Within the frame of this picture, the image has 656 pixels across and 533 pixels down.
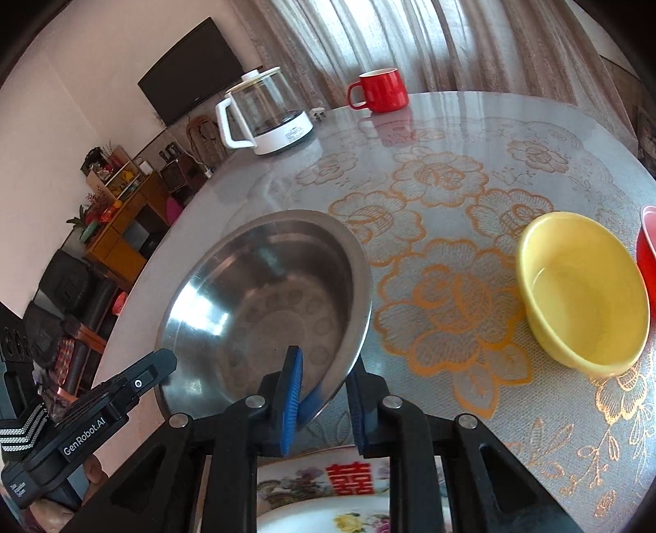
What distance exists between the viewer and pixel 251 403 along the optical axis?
0.260ft

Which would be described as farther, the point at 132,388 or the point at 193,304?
the point at 193,304

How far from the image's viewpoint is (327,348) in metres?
0.16

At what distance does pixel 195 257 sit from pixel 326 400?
0.30m

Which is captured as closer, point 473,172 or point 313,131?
point 473,172

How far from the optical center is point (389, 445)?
0.07m

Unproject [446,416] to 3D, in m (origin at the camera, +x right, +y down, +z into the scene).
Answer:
(0.072, 0.075, 0.118)

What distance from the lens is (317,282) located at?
18.8 centimetres

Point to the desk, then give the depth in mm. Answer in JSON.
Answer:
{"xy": [451, 172], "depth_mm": 234}

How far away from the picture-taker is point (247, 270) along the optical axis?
20.9cm

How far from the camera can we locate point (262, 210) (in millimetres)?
323

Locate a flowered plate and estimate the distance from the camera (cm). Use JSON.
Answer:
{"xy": [328, 492], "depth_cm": 8.8}

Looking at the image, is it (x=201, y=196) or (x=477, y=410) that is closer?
(x=477, y=410)

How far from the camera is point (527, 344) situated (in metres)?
0.12

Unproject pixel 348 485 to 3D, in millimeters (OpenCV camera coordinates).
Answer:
(12, 90, 87)

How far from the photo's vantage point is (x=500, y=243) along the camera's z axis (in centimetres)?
16.6

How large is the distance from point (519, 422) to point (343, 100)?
1766mm

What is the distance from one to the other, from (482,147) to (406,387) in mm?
308

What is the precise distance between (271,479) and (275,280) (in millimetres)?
151

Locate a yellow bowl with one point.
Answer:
(581,287)

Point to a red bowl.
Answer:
[647, 245]
